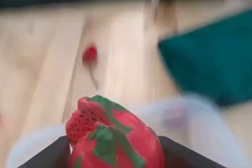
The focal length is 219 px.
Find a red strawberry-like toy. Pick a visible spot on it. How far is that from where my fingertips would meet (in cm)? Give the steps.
Where the fingertips would meet: pixel (115, 144), depth ≈ 10.9 cm
Red strawberry-like toy: pixel (113, 159), depth ≈ 8.2 cm
Ahead = object depth - fingertip depth = 8.2 - 10.9 = -2.7 cm
Right of the fingertips ≈ -0.3 cm
Down from the fingertips ≈ 0.1 cm
Total distance = √(ahead² + right² + down²) = √((-2.7)² + (-0.3)² + 0.1²) = 2.7 cm
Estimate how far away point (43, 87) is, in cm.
28.7
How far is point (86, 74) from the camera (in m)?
0.287
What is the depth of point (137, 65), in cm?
27.8
